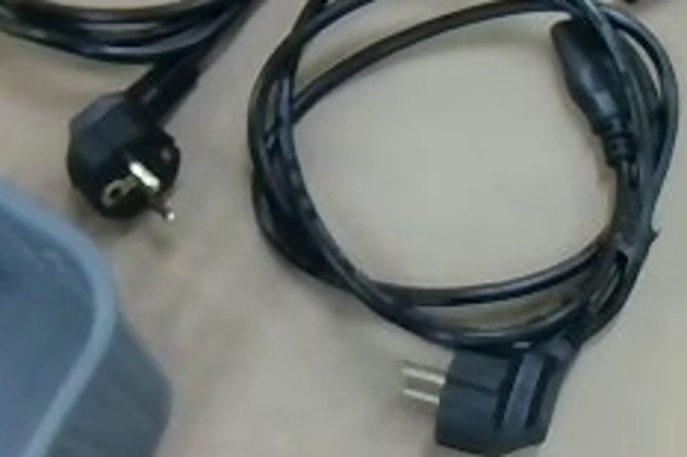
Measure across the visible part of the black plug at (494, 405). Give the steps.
True size ≈ 3.5 cm
Edges: (488, 351), (500, 456)
Size in the image = √((500 − 488)² + (456 − 351)²) = 106 px
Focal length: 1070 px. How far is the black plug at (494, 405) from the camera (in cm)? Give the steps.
Depth = focal length × true size / size in the image = 1070 × 3.5 / 106 = 35.3 cm
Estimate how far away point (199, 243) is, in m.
0.383
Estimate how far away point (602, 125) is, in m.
0.391
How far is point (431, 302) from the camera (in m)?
0.371
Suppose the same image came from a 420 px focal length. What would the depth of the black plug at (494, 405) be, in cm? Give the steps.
Depth = focal length × true size / size in the image = 420 × 3.5 / 106 = 13.9 cm
